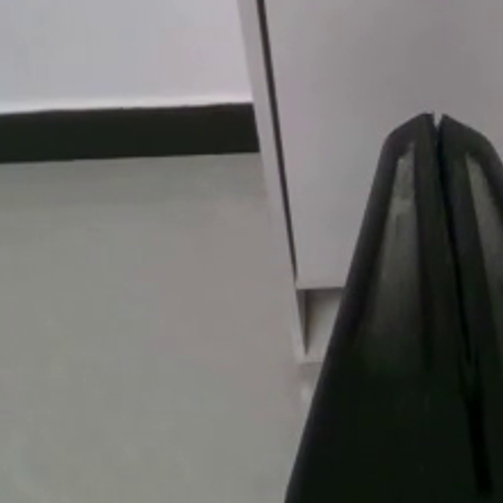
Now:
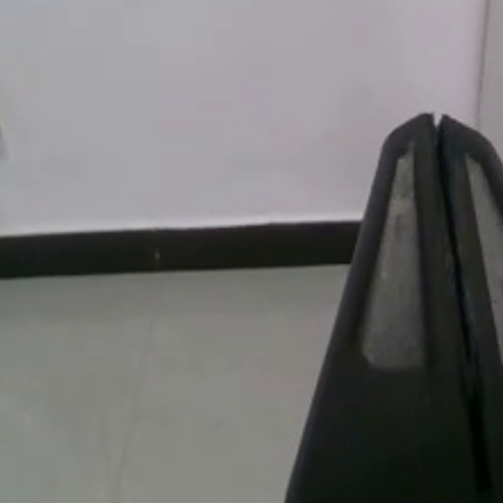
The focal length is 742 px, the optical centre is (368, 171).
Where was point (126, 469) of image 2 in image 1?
out of view
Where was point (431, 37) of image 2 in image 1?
out of view
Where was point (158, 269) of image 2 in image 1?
out of view
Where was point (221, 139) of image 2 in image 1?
out of view
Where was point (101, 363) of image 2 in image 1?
out of view
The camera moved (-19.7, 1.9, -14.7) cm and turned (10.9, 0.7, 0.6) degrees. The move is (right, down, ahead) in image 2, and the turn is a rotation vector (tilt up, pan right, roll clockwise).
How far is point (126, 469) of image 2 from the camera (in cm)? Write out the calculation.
Match in image 1: out of view, so can't triangulate
Depth ≈ 67.9 cm
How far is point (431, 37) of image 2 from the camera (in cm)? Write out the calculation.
Match in image 1: out of view, so can't triangulate
Depth ≈ 70.1 cm
